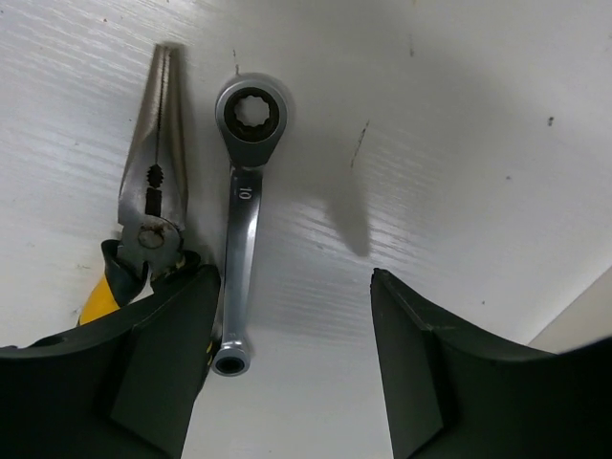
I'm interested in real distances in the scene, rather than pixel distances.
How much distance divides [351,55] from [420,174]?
0.049 m

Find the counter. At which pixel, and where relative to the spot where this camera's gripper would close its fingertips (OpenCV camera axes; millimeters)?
[459, 115], offset (57, -56, -24)

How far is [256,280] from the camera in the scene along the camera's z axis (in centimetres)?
15.8

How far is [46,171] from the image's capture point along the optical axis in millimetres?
120

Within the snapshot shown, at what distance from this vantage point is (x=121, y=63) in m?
0.105

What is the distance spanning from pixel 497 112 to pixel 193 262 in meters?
0.120

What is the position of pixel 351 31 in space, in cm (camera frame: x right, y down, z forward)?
(1.3, -5.8, 10.7)

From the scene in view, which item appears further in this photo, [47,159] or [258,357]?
[258,357]

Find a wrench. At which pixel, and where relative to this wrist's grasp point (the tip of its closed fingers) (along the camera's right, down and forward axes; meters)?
[239,229], offset (-0.018, -0.018, -0.013)

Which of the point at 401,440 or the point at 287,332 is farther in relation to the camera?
the point at 287,332

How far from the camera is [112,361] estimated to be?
2.78 inches

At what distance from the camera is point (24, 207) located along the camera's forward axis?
0.126 m

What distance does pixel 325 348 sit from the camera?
0.617ft

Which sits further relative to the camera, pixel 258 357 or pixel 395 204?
pixel 258 357

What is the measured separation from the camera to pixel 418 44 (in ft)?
0.363

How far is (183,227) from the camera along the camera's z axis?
0.128 meters

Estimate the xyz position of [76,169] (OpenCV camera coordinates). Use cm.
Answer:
(-7.5, -2.1, 12.1)

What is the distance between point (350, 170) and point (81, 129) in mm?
87
